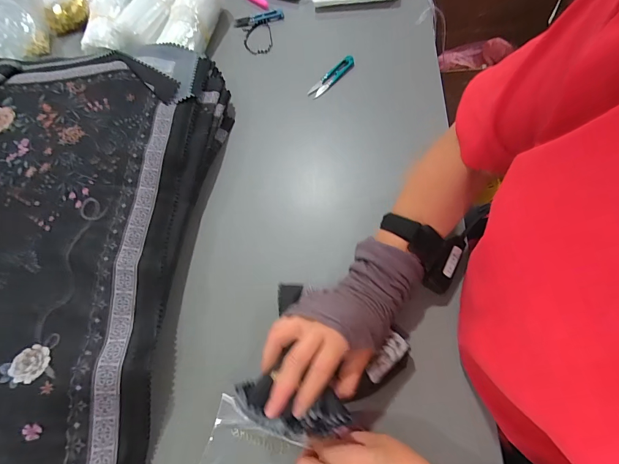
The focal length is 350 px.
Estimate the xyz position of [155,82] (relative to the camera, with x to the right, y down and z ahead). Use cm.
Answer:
(-23.6, -23.0, 55.6)

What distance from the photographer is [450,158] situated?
37.8 centimetres

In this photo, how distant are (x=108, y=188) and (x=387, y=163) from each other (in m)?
0.511

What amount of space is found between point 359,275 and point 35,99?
0.580 m

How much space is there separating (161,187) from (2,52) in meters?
0.565

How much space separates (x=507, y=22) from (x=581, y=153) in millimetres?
975

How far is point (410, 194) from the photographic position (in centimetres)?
39.7

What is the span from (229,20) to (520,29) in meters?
0.801

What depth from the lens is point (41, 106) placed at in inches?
22.40

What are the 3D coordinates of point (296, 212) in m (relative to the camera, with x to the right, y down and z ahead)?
(-0.025, -0.042, 0.738)

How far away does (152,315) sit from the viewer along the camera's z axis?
0.445 meters

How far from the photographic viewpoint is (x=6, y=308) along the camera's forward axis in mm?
434

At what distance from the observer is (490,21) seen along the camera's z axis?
0.925m

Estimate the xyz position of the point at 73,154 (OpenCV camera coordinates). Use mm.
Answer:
(-328, -108, 512)

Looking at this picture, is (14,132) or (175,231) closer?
(175,231)

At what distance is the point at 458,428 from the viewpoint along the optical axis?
1.224 feet

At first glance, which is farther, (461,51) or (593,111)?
(461,51)

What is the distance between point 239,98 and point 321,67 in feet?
0.549

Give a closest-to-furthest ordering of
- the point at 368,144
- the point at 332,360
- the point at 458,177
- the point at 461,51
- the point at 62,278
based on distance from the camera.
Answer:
the point at 332,360 → the point at 458,177 → the point at 62,278 → the point at 368,144 → the point at 461,51

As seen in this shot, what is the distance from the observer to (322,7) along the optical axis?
0.679 meters

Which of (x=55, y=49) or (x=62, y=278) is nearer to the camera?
(x=62, y=278)

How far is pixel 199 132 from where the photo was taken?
0.552m

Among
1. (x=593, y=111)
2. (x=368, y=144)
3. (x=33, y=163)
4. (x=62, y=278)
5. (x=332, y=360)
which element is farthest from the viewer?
(x=368, y=144)
